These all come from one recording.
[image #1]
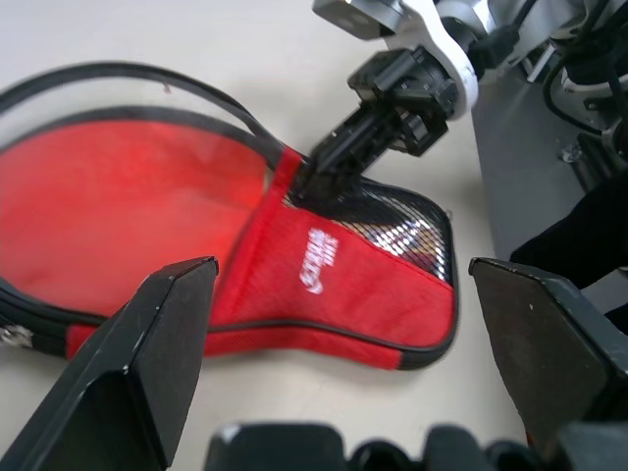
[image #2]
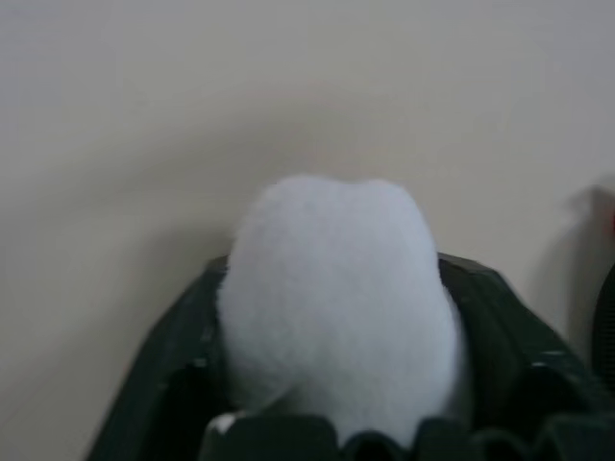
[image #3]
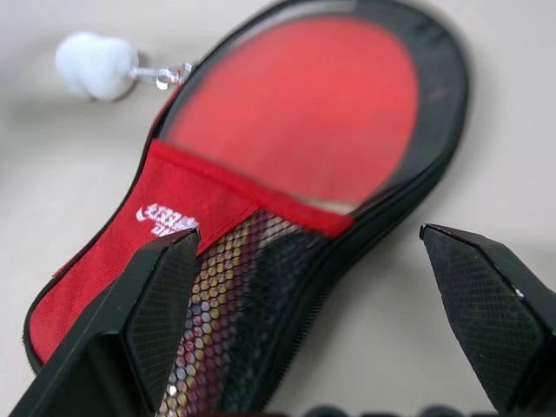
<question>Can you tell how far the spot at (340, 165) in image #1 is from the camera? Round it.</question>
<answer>About 9 inches.</answer>
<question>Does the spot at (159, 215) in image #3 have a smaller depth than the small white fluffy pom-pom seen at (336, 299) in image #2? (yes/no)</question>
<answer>No.</answer>
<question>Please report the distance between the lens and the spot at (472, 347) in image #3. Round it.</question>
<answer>About 3 inches.</answer>
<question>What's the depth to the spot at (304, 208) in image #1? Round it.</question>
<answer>About 9 inches.</answer>
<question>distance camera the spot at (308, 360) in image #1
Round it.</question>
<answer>About 8 inches.</answer>
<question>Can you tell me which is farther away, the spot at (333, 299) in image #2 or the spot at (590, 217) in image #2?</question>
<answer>The spot at (590, 217) in image #2.</answer>
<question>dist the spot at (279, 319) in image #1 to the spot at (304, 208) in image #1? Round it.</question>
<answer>About 3 inches.</answer>
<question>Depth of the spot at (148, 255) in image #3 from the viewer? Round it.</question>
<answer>About 3 inches.</answer>
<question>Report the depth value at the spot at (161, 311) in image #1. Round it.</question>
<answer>About 3 inches.</answer>
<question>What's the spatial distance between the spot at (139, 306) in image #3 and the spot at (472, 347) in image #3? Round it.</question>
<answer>About 3 inches.</answer>
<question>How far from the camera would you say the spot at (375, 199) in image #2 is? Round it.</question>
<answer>About 3 inches.</answer>
